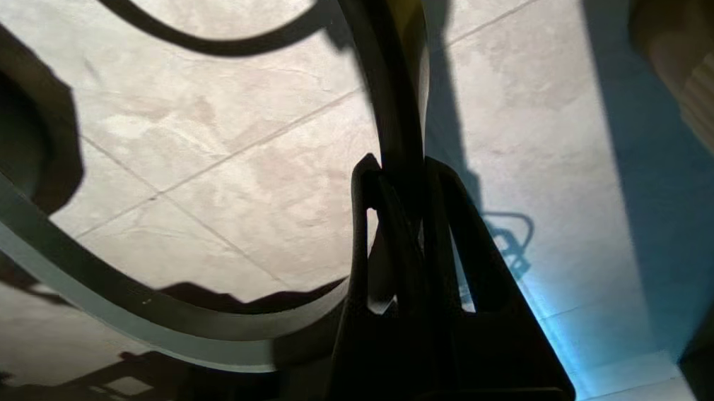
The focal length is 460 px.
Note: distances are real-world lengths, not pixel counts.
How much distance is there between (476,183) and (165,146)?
1.176 ft

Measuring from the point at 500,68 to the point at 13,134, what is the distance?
461 mm

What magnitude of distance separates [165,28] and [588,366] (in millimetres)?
1059

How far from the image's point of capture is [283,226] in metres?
0.598

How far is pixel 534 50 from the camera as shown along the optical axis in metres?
0.423

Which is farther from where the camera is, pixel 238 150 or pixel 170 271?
pixel 170 271

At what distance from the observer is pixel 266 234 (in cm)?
60.8

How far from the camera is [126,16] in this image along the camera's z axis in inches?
15.15

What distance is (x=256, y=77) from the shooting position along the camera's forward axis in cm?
43.6

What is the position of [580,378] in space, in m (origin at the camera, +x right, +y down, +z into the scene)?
(0.534, 0.428, 1.074)

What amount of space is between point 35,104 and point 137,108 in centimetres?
9.3

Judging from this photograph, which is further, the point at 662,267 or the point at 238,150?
the point at 662,267

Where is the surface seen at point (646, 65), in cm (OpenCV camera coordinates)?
(29.1, -13.6, 43.9)

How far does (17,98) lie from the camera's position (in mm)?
430

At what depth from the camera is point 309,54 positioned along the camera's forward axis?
418 millimetres

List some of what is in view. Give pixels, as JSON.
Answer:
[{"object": "hoop", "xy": [100, 300]}]

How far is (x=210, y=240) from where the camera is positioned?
2.007ft

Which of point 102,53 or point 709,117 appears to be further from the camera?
point 102,53
